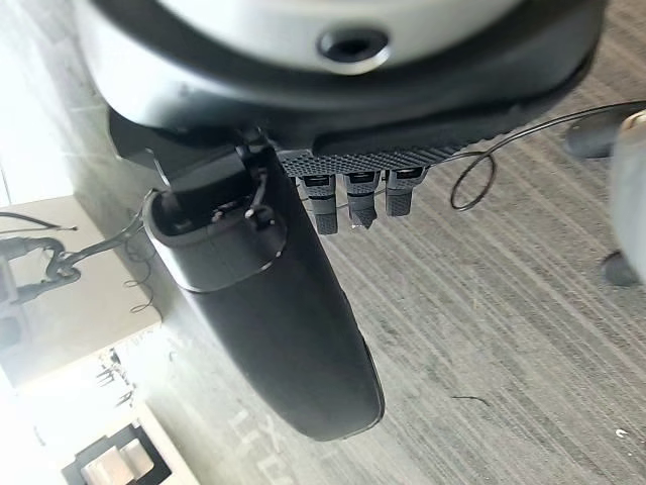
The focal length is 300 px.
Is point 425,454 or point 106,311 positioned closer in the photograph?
point 425,454

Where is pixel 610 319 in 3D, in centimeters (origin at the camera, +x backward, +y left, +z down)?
(-53.6, -51.4, 12.2)

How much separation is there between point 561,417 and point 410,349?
0.33 m

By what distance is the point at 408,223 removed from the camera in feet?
2.27

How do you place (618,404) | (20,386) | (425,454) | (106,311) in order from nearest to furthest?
1. (618,404)
2. (425,454)
3. (20,386)
4. (106,311)

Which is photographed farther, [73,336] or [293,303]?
[73,336]

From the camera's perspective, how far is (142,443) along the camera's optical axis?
93.81 inches

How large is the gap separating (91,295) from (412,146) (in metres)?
1.96

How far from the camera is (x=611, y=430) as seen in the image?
1.893ft

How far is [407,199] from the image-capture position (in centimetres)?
18.1

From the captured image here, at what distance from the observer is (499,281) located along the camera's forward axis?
0.62 meters

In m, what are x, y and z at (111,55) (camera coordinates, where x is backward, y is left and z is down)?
(-0.041, 0.028, -0.026)

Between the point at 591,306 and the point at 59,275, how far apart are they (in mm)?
1764

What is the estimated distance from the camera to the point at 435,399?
31.10 inches

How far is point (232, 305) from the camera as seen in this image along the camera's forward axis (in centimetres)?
6.5

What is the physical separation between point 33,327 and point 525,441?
6.251 feet

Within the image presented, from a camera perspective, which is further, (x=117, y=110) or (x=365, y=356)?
(x=365, y=356)

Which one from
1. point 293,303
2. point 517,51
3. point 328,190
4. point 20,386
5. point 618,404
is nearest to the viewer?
point 517,51

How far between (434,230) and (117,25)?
685mm

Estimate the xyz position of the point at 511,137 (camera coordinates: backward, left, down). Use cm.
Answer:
(-53.6, -33.4, -19.9)

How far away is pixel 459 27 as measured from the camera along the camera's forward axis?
0.137ft

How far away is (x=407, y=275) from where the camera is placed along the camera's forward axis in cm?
73.2

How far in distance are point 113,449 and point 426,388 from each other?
2.39 meters
